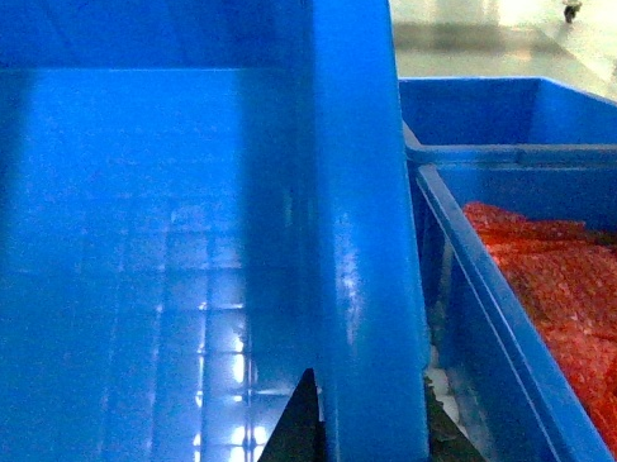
Which of these is closer to the viewer: the empty blue crate @ (531, 108) or pixel (9, 194)?
(1) the empty blue crate @ (531, 108)
(2) pixel (9, 194)
Answer:
2
How far is pixel (6, 194) from me, looking through this camera?
(1) 519 millimetres
(2) 274 millimetres
Answer:
2
Please tell me the depth of pixel (276, 174) as seen from the camera.
(1) 286 millimetres
(2) 192 millimetres
(3) 129 millimetres
Answer:
1
Depth reading at pixel (88, 384)?
(1) 397 millimetres
(2) 231 millimetres
Answer:
2
